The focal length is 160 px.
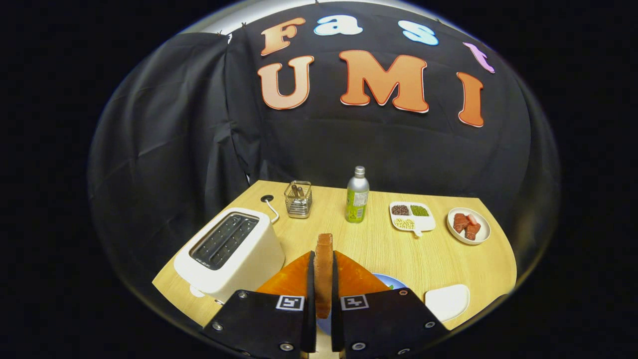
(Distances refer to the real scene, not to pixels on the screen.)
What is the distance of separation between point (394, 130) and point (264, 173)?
0.821 metres

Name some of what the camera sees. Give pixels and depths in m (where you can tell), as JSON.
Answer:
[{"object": "white toaster", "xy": [230, 253], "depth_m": 0.203}, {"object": "round white bowl", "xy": [469, 226]}, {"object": "blue plate", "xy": [394, 282], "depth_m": 0.267}, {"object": "green bottle", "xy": [357, 201], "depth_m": 0.456}, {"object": "white divided dish", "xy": [411, 217], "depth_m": 0.485}, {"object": "white tray", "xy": [447, 301]}]

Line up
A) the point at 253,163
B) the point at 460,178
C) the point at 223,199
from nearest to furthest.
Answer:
1. the point at 460,178
2. the point at 223,199
3. the point at 253,163

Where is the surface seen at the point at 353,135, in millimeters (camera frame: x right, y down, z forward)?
(130, -250, 671)

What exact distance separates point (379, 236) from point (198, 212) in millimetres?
879

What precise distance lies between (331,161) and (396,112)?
0.397 m

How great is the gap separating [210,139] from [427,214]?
1098 millimetres

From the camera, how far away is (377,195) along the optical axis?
0.647 metres

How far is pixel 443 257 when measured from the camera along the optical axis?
1.068ft

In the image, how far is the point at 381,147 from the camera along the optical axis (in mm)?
654

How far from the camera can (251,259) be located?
0.212 meters

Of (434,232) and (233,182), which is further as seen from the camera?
(233,182)

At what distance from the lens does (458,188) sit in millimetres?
605

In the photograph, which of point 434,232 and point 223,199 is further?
point 223,199

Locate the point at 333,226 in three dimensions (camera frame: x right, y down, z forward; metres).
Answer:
(0.032, 0.143, 0.489)

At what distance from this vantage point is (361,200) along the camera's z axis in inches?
17.88

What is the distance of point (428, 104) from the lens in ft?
1.550

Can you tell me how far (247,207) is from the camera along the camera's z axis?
570 millimetres
